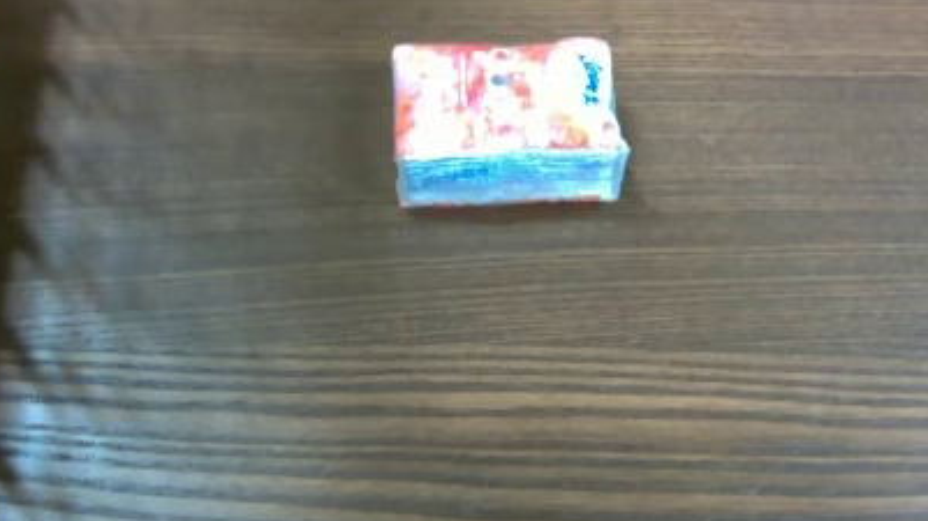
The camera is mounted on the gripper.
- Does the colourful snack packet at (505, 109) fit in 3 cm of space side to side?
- no
